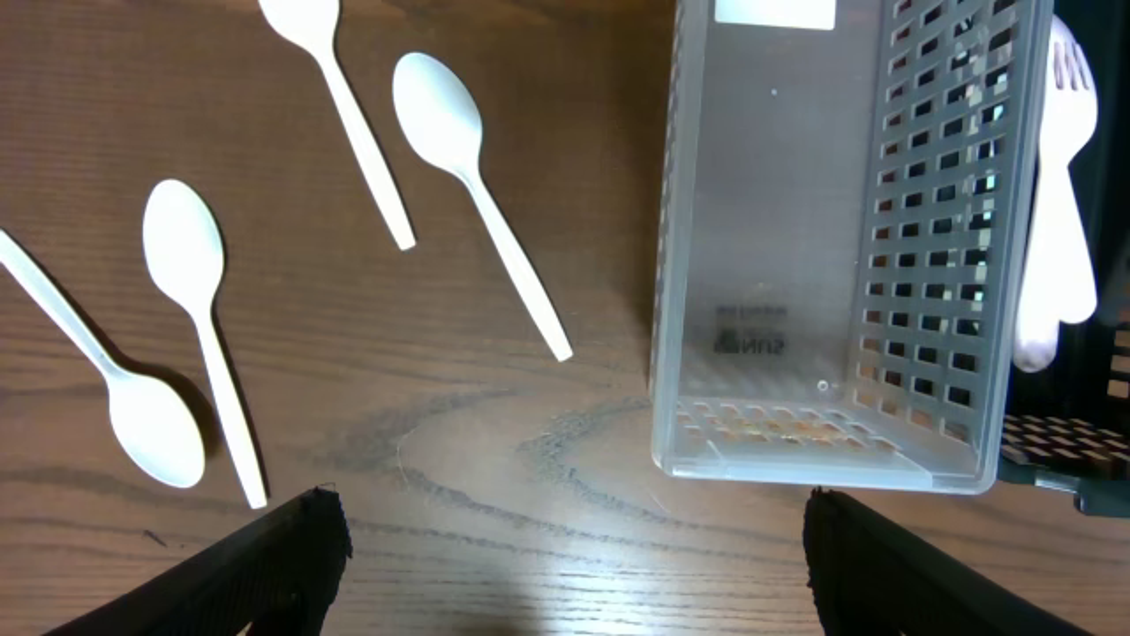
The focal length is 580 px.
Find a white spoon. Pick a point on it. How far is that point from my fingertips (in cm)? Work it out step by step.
Where the fingertips would meet: pixel (564, 521), depth ≈ 9.5 cm
White spoon: pixel (436, 113), depth ≈ 28.0 cm
Forward = object depth − fingertip depth = 28.0 − 9.5 = 18.5 cm
Right of the fingertips ≈ -6.4 cm
Down from the fingertips ≈ -13.4 cm
Straight-line distance = √(forward² + right² + down²) = √(18.5² + (-6.4)² + (-13.4)²) = 23.7 cm
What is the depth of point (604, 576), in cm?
30.1
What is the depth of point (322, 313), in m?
0.287
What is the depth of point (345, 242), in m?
0.284
